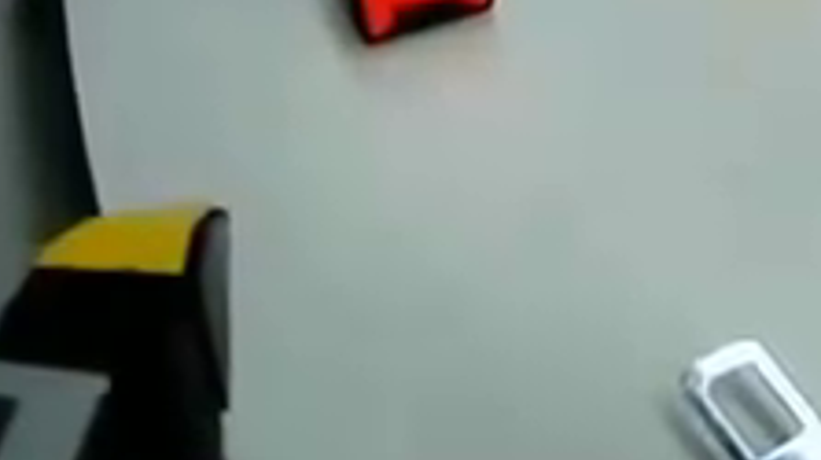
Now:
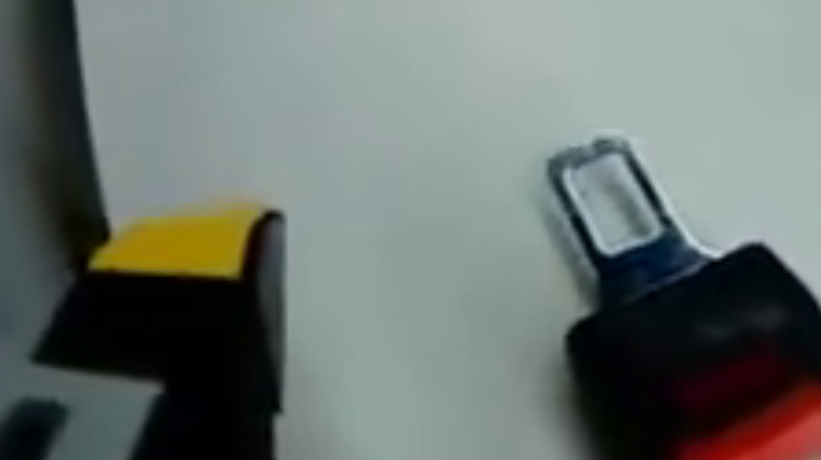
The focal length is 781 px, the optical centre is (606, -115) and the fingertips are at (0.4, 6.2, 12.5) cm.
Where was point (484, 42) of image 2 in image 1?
[581, 250]
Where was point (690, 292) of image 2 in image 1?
out of view
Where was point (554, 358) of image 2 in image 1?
out of view
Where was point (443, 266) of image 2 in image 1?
out of view
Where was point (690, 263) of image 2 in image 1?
out of view
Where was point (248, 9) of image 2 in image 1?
[310, 210]
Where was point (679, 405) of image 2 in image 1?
out of view
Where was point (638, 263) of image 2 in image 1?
out of view
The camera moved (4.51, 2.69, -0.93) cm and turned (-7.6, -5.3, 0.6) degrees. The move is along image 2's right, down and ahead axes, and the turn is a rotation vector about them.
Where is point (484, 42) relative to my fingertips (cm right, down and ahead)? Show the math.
In image 1: (581, 250)
Lens distortion: large, but it mostly cancels out here
Without the rotation = (581, 250) rotated by (7.6, 5.3, -0.6) degrees = (656, 131)
Parallax in x = 656 - 484 = 172 px
Pixels from centre = 656 - 606 = 50 px
Depth = (focal length * move right - pixels from centre * move ahead) / parallax = (781 * 4.51 - 50 * (-0.93)) / 172 = (3522.31 - (-46.5)) / 172 = 3568.81 / 172 = 20.7 cm
Right of the camera = (x - centre x) * depth / focal length = (484 - 606) * 20.7 / 781 = -3.2 cm
Down from the camera = (y - centre y) * depth / focal length = (42 - (-115)) * 20.7 / 781 = 4.2 cm
Offset = (right, down, depth) - fingertips = (-3.2, 4.2, 20.7) - (0.4, 6.2, 12.5) = (-3.6, -2.0, 8.2) cm
Between the fingers? no
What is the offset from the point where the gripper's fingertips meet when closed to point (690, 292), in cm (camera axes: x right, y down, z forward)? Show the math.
In image 1: out of view, so can't triangulate
Estimated depth ≈ 13.1 cm
Right of the camera ≈ 1.6 cm
Down from the camera ≈ 7.6 cm
Offset = (right, down, depth) - fingertips = (1.6, 7.6, 13.1) - (0.4, 6.2, 12.5) = (1.2, 1.4, 0.6) cm
Between the fingers? maybe
